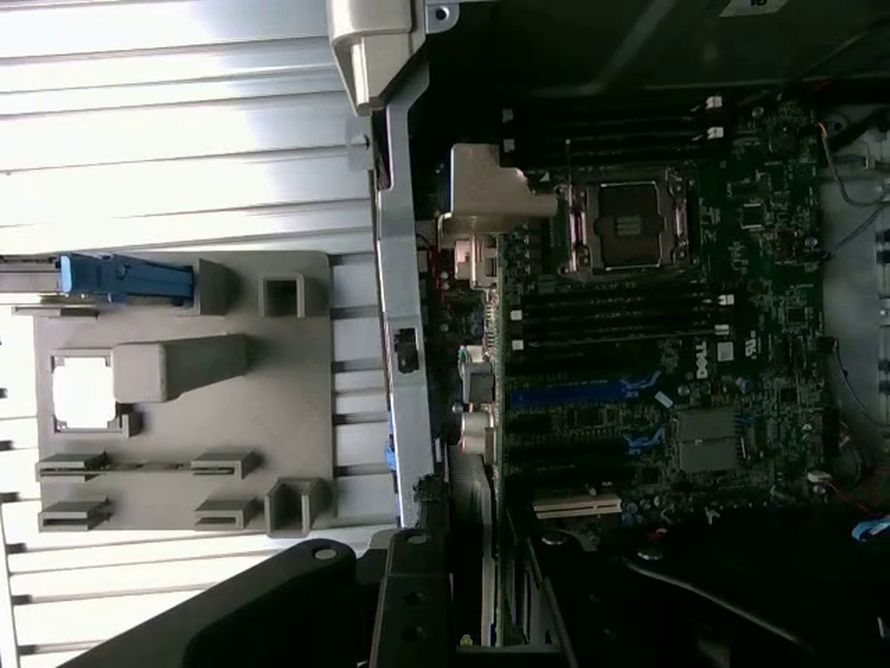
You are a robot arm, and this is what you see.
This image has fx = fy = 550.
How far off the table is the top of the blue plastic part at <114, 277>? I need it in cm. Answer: 16.3 centimetres
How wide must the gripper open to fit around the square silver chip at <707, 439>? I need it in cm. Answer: 4.3 centimetres
